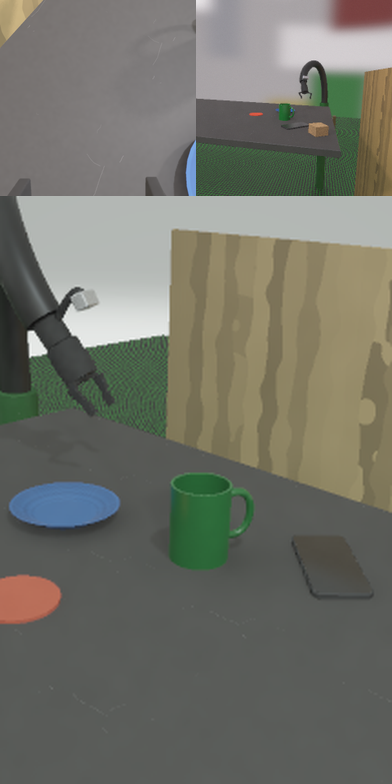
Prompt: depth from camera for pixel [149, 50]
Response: around 32.7 centimetres

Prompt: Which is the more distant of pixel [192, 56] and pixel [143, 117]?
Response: pixel [192, 56]

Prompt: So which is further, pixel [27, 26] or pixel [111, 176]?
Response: pixel [27, 26]

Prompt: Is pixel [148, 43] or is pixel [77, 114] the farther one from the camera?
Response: pixel [148, 43]

